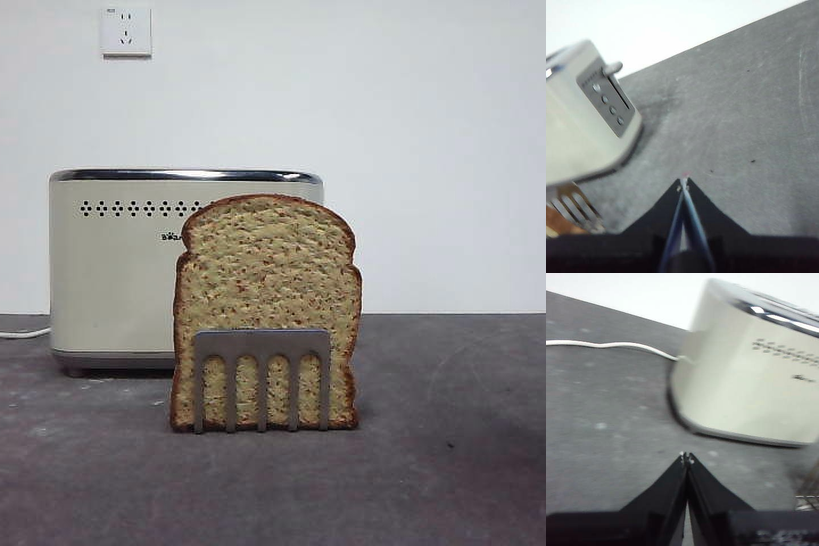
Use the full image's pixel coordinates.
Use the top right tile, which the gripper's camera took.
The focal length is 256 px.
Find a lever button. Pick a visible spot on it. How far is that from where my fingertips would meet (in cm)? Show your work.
Where the fingertips would meet: pixel (685, 197), depth ~ 12.3 cm
Lever button: pixel (615, 66), depth ~ 39.3 cm
Ahead = object depth - fingertip depth = 39.3 - 12.3 = 27.0 cm
Right of the fingertips ~ -10.6 cm
Down from the fingertips ~ -13.5 cm
Straight-line distance = sqrt(ahead**2 + right**2 + down**2) = sqrt(27.0**2 + (-10.6)**2 + (-13.5)**2) = 32.0 cm
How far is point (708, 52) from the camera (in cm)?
66.7
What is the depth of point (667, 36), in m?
0.77
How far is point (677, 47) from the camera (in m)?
0.78
